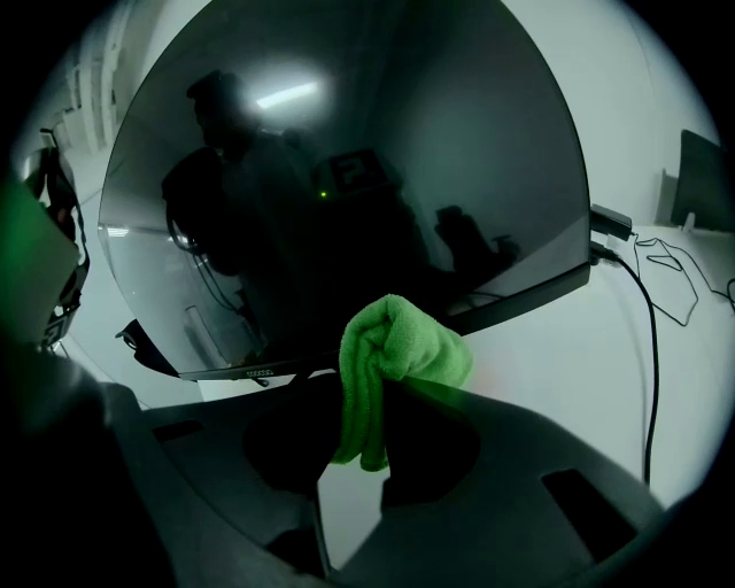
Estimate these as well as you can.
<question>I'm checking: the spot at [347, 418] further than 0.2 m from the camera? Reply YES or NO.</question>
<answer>NO</answer>
